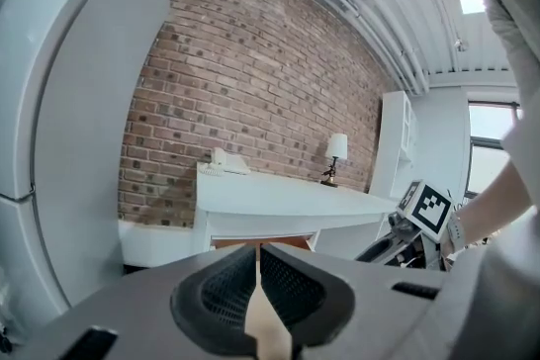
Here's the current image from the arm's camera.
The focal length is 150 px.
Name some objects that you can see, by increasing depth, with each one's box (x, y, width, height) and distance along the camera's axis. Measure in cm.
1. white telephone: [198, 147, 53, 29]; 57.4 cm
2. white table lamp: [321, 134, 27, 53]; 93.8 cm

